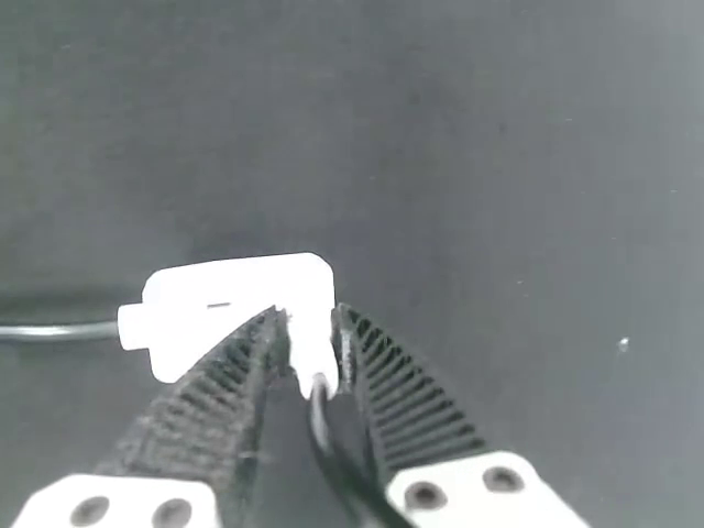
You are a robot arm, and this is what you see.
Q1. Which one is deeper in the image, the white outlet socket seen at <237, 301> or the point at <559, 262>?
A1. The point at <559, 262>.

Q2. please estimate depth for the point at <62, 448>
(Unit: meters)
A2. Approximately 0.145 m.

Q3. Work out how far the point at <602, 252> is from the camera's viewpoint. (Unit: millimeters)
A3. Approximately 249 mm.

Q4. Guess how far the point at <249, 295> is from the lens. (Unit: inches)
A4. Approximately 5.4 in.

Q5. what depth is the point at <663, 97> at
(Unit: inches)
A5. Approximately 10.6 in.

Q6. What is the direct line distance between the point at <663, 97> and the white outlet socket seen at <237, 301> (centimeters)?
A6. Approximately 26.0 cm.

